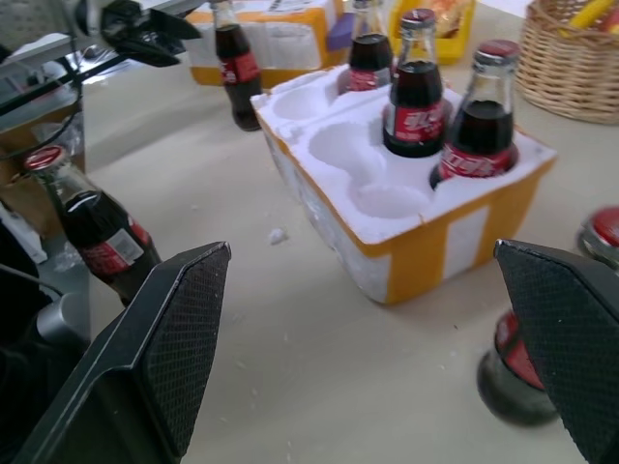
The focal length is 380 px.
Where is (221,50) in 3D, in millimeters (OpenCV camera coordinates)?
(-108, -231, 487)

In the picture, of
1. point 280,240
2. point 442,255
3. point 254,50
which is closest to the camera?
point 442,255

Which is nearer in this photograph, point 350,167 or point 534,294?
point 534,294

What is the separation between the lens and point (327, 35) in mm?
605

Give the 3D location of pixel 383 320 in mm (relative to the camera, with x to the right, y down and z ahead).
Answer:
(68, 78, 331)

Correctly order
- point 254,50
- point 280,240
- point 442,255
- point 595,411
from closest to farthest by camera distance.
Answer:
point 595,411 → point 442,255 → point 280,240 → point 254,50

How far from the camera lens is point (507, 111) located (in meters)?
0.262

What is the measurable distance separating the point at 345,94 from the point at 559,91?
0.260 meters

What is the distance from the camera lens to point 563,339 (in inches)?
2.88

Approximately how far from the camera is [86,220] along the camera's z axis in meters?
0.287

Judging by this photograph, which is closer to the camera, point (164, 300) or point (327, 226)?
point (164, 300)

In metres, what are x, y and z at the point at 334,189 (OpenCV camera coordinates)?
(0.023, -0.032, 0.302)

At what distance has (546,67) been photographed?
443 mm

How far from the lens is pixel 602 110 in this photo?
44.0 cm

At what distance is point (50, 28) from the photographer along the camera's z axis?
43.7 centimetres

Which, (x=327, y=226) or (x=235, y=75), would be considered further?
(x=235, y=75)

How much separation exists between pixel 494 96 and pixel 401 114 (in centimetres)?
9.2

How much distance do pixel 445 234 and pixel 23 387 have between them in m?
0.436

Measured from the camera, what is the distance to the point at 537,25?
449 mm

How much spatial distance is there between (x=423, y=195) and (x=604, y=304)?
0.258 meters

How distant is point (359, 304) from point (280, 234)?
0.122 meters

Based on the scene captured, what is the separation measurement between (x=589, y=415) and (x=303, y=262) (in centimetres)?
32.6

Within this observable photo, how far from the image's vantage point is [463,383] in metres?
0.288
